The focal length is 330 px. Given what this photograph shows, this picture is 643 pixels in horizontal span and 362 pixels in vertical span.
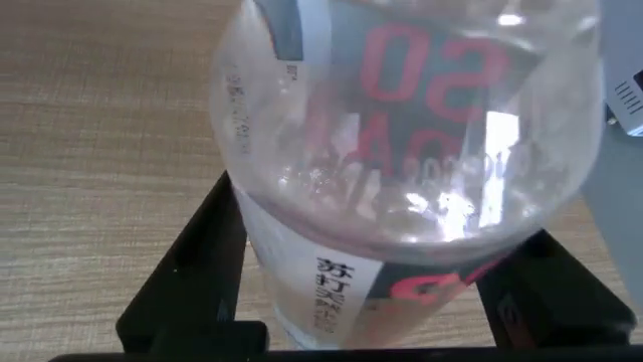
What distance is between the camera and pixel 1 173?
0.176 m

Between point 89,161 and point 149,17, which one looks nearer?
point 89,161

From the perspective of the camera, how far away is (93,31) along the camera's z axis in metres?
0.235

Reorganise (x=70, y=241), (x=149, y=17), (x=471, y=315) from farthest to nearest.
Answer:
(x=149, y=17) > (x=471, y=315) > (x=70, y=241)

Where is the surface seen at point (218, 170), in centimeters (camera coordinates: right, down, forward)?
(-6.4, -0.6, 20.6)

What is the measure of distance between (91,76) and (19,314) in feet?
0.483

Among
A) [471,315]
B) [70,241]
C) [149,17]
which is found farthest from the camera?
[149,17]

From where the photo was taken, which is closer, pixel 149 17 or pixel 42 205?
pixel 42 205

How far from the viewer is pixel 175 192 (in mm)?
193

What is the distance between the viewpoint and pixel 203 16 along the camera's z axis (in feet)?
0.883

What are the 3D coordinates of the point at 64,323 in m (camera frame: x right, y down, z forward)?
(-0.120, 0.067, 0.152)

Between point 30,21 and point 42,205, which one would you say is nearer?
point 42,205

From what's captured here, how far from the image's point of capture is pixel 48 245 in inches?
6.49

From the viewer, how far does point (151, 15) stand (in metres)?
0.256

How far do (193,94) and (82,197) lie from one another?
95 mm

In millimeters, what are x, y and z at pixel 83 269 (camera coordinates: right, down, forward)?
(-119, 45, 164)

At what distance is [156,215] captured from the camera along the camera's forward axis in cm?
18.5

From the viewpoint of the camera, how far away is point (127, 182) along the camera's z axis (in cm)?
18.9

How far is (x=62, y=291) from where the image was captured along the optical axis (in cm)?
15.8

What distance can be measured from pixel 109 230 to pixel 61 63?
0.416 feet

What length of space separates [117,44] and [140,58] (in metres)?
0.021

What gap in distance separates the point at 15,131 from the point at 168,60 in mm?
101

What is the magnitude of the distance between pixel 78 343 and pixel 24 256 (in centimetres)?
5.2
